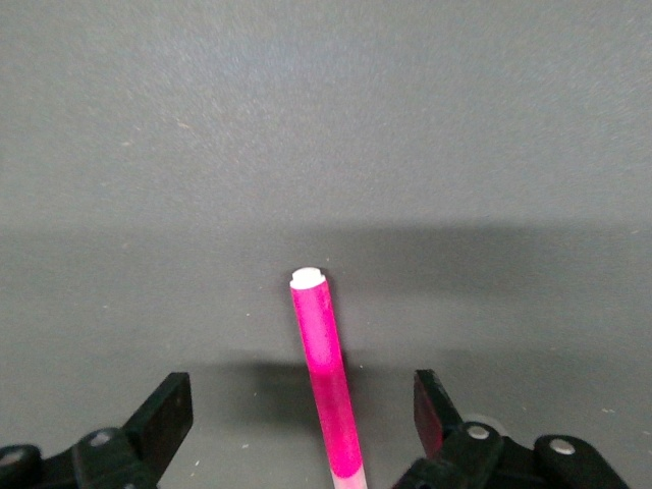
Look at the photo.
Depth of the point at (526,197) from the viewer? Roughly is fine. approx. 16 cm
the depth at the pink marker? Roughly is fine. approx. 17 cm
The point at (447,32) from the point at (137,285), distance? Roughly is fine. approx. 17 cm
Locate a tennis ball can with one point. not in this picture
